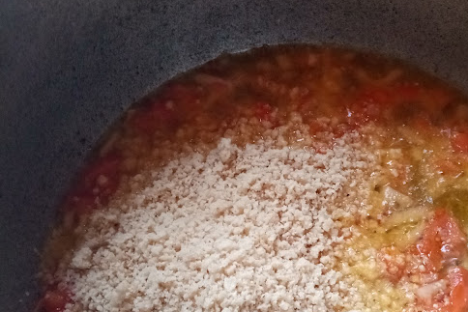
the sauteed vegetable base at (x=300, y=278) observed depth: 31.0 cm.
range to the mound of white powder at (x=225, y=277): 30.5 cm.
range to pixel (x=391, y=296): 32.1 cm.
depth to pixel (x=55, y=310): 32.0 cm.
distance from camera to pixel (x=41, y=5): 31.2 cm.
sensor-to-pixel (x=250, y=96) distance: 36.5 cm.
